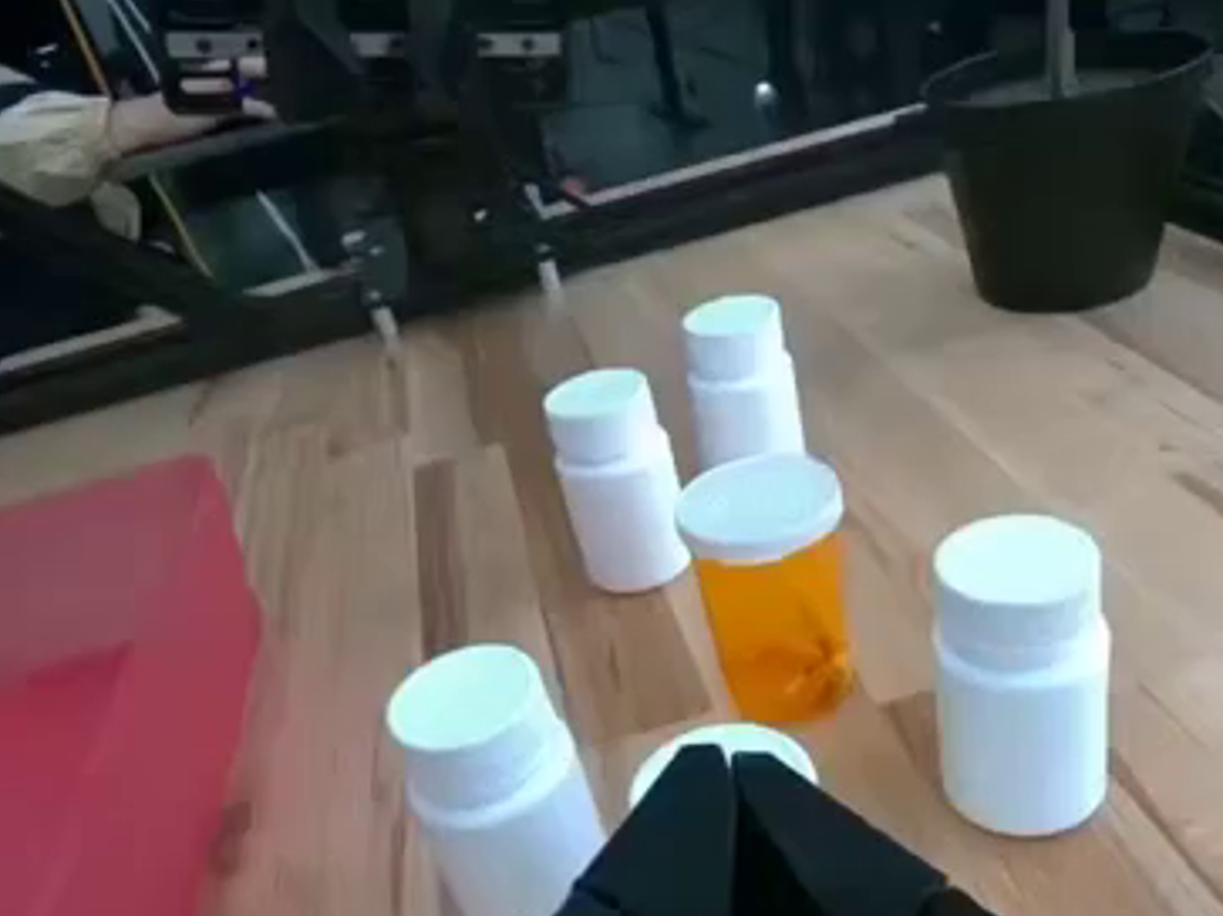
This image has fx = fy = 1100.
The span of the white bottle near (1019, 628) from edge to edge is 3.6 cm.
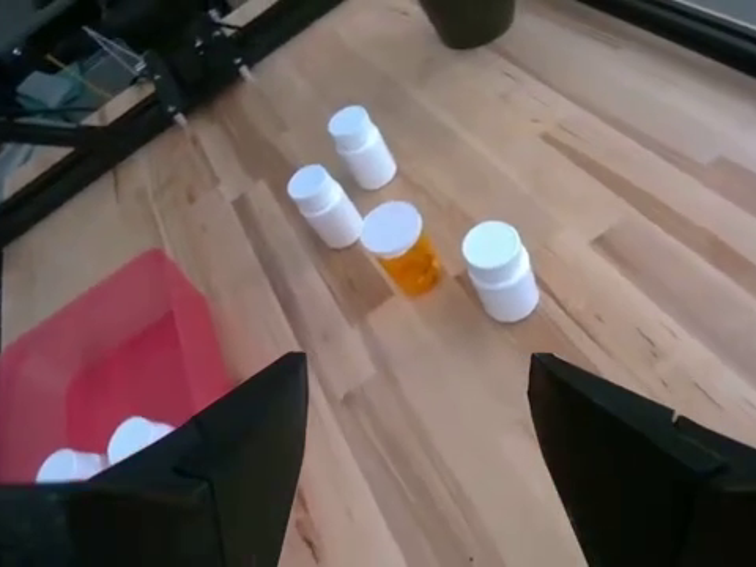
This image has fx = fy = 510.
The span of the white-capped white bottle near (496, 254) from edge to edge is 3.8 cm.
